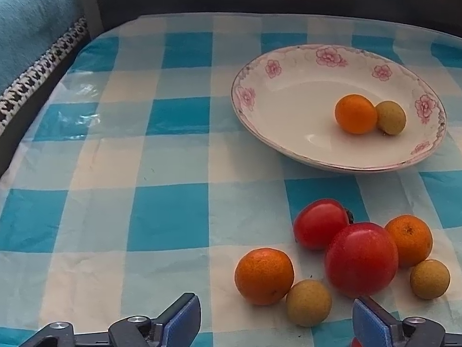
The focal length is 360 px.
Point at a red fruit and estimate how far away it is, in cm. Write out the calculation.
Position in the image: (361, 257)
Edges: (324, 264), (397, 254)
Span in the image = sqrt((397 - 324)**2 + (264 - 254)**2) = 74 px
Actual span ~ 4.2 cm
Depth = focal length * actual span / span in the image = 360 * 4.2 / 74 = 20.4 cm
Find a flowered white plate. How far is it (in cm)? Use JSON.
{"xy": [286, 94], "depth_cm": 31.8}
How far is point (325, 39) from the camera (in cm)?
38.9
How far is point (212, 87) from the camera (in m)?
0.335
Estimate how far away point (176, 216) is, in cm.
23.9
